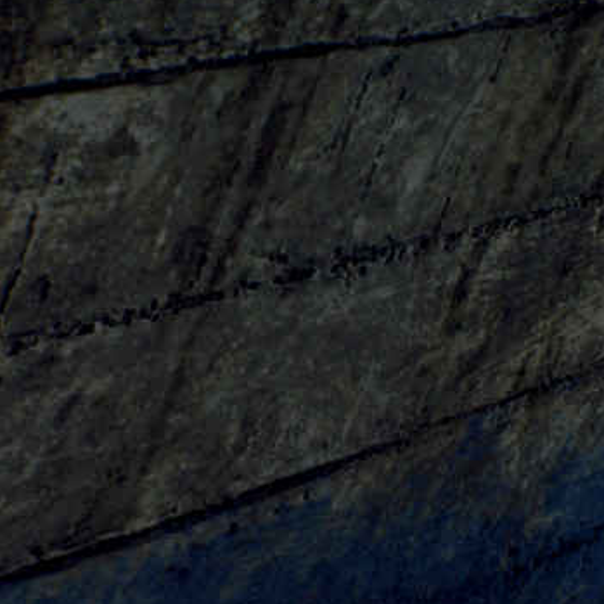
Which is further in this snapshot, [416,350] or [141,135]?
[416,350]

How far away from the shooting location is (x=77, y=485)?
29.0 inches

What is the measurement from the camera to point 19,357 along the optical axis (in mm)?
724

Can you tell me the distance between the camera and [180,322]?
747 millimetres

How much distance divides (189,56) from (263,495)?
0.57 metres

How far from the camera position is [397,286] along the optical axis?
784mm

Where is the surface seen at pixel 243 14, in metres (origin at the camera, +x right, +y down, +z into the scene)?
(-0.07, -0.35, 0.72)

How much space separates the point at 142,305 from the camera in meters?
0.74

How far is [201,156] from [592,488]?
0.78m

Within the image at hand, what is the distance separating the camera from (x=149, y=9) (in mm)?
699

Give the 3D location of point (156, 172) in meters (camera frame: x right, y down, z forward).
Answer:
(-0.17, -0.16, 0.73)

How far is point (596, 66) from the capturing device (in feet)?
2.64

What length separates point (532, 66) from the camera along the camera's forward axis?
2.59ft

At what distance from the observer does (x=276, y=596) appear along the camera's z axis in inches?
30.5

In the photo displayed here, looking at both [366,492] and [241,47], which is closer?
[241,47]

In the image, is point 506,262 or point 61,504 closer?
point 61,504

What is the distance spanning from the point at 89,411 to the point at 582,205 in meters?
0.76

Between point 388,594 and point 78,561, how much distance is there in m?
0.43

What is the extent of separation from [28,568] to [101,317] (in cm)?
33

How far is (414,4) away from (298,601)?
2.76 ft

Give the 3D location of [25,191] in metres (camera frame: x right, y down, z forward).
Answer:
(-0.31, -0.13, 0.71)
